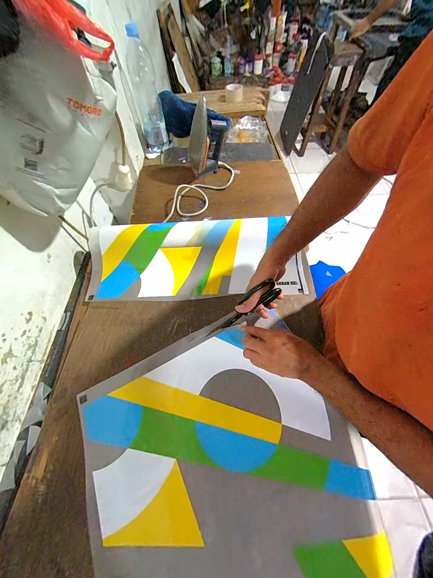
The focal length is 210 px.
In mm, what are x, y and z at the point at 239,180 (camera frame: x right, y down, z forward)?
(86, -397, 767)

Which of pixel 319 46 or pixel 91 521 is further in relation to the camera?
pixel 319 46

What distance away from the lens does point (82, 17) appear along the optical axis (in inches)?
10.43

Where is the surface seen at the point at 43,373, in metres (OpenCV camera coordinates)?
(-0.436, 0.212, 0.525)

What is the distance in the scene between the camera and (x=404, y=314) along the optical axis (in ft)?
0.730

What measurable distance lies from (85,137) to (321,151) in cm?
258.8

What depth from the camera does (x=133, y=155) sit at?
31.61 inches

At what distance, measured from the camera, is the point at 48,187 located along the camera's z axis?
1.337ft

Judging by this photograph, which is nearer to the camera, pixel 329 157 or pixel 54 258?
pixel 54 258

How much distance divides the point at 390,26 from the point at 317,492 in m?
2.977

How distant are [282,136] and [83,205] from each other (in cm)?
219.6

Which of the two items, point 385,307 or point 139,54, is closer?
point 385,307

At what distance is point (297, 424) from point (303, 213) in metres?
0.406

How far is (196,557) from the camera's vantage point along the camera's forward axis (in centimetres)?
32.6

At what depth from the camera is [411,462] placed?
0.245 metres

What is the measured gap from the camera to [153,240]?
23.69 inches

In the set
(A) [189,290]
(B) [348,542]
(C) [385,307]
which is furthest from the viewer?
(A) [189,290]

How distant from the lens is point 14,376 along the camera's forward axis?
0.459 metres

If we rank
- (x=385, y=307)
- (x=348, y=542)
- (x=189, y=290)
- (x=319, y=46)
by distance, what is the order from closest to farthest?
(x=385, y=307) → (x=348, y=542) → (x=189, y=290) → (x=319, y=46)

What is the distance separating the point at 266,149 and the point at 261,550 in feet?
3.762

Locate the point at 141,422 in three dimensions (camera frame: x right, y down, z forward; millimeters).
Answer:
(-151, 268, 419)

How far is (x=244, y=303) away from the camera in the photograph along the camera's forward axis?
388mm

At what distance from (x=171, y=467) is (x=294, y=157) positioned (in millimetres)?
2676
